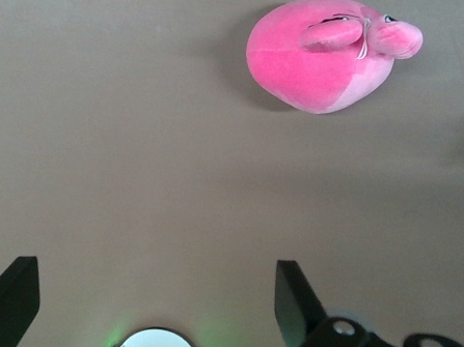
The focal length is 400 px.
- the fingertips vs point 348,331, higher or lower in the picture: higher
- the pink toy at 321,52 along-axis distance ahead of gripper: 30.4 cm
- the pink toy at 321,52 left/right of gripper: right
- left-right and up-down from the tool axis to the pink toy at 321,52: right by 16.7 cm / up by 12.9 cm
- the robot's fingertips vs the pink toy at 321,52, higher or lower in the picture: lower
